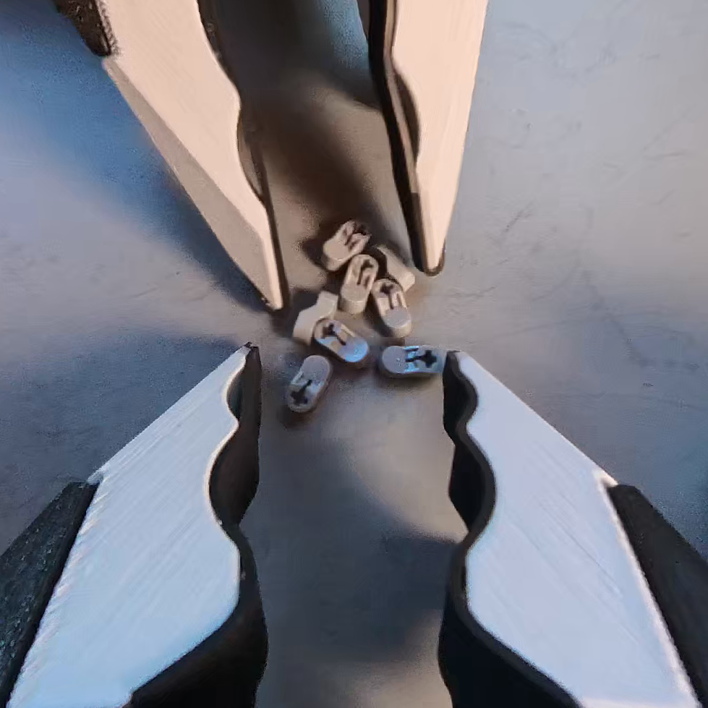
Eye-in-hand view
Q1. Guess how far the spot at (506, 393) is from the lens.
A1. 11.6 cm

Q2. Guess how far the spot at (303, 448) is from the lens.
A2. 15.0 cm

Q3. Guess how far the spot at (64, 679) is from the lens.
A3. 6.1 cm

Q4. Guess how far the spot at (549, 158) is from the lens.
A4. 18.1 cm

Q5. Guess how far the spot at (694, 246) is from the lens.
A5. 17.3 cm

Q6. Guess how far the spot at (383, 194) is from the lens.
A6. 17.5 cm

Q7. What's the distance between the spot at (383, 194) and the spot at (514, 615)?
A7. 13.2 cm

